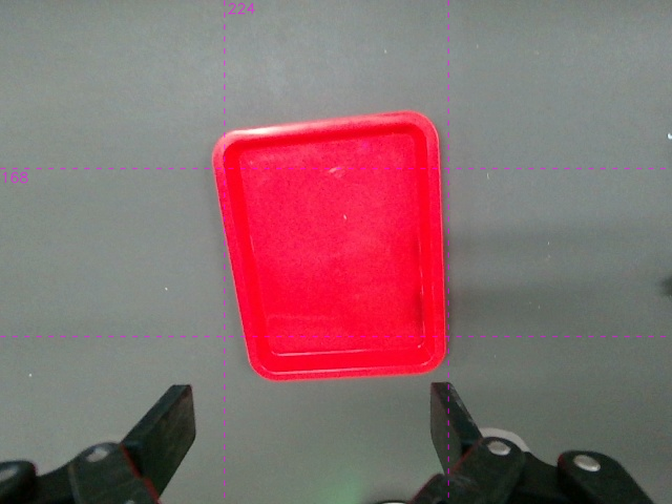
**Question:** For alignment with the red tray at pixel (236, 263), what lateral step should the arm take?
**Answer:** 12.3 cm to the left

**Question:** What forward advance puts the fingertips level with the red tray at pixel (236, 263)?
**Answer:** Around 36.5 cm

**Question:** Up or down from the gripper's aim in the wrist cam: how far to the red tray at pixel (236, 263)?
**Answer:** 2.2 cm up

